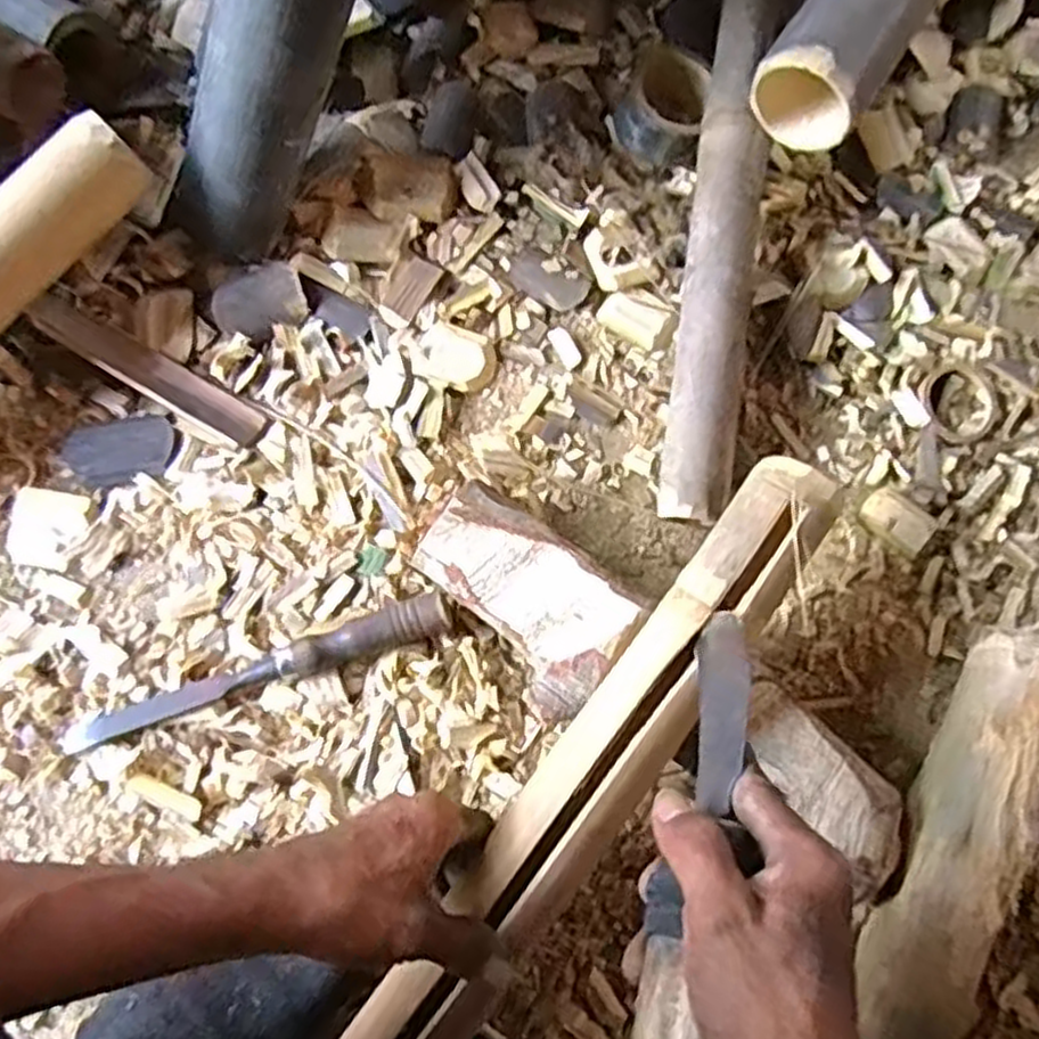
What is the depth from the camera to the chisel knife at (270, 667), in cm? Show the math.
Edge pixels: (63, 736), (449, 608)
Physical size parallel to the image plane ≈ 25.4 cm
Size in the image = sqrt((449 - 63)^2 + (736 - 608)^2) = 407 px
Focal length ≈ 850 px
Depth = focal length * physical size / size in the image = 850 * 25.4 / 407 = 53.0 cm
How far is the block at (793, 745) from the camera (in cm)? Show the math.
Edge pixels: (426, 530), (898, 863)
Physical size parallel to the image plane ≈ 35.6 cm
Size in the image = sqrt((898 - 426)^2 + (863 - 530)^2) = 578 px
Depth = focal length * physical size / size in the image = 850 * 35.6 / 578 = 52.4 cm
